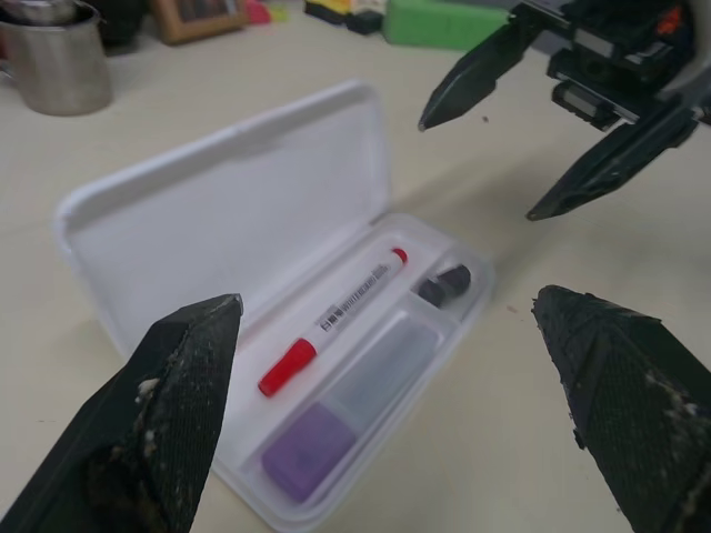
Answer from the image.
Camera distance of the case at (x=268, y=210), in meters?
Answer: About 0.23 meters from the camera.
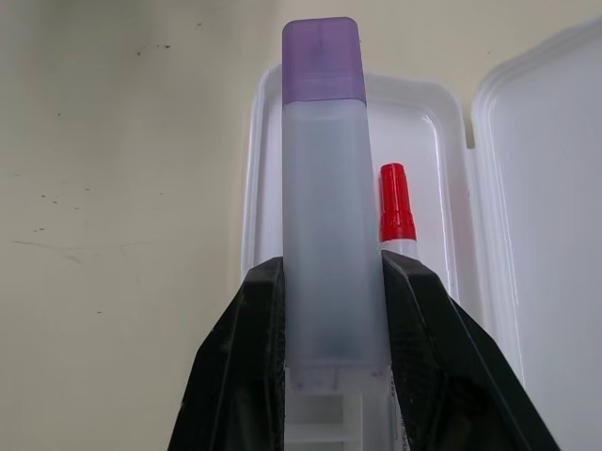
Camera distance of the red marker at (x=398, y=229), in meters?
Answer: About 0.14 meters from the camera.
